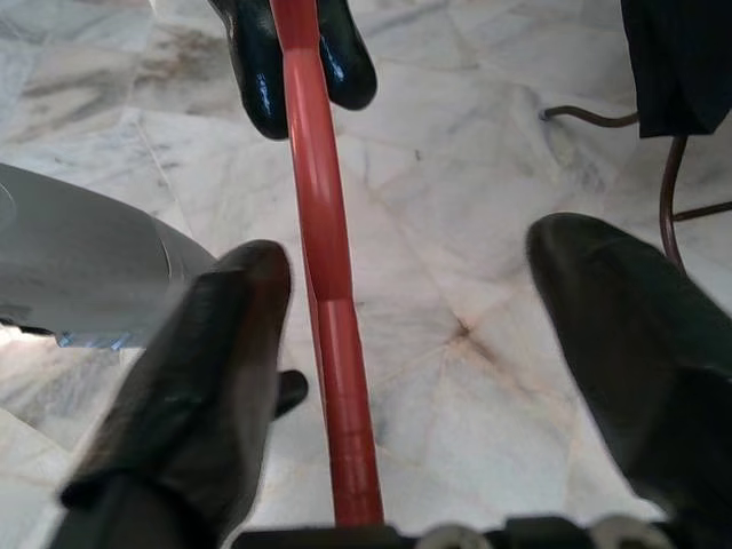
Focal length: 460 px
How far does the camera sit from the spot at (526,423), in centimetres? 78.1 cm, roughly.
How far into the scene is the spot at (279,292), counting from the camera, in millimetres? Its depth is about 86 mm.
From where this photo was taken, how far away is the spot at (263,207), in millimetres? The camera is 1029 mm from the spot at (263,207).
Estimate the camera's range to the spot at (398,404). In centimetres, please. Maybe 80.2 cm.
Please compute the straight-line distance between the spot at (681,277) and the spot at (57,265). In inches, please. It comes to 10.1 in.
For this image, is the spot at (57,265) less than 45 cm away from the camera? Yep
